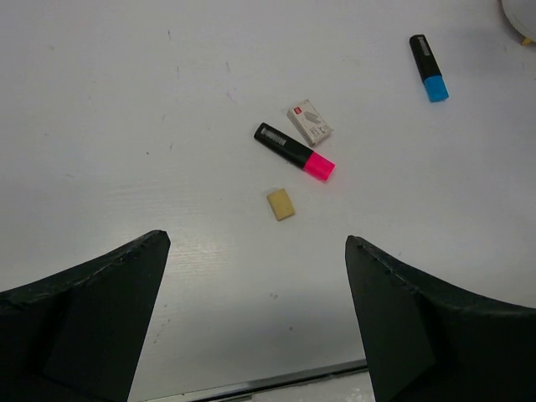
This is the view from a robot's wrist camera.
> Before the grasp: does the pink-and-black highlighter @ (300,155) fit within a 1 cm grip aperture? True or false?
False.
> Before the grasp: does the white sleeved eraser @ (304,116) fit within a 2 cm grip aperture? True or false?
False.
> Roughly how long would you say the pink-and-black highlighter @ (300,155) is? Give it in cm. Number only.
10.3
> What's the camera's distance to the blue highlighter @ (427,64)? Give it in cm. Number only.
46.1
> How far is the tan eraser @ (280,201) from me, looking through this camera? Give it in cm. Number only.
38.5
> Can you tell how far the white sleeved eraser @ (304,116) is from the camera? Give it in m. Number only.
0.410
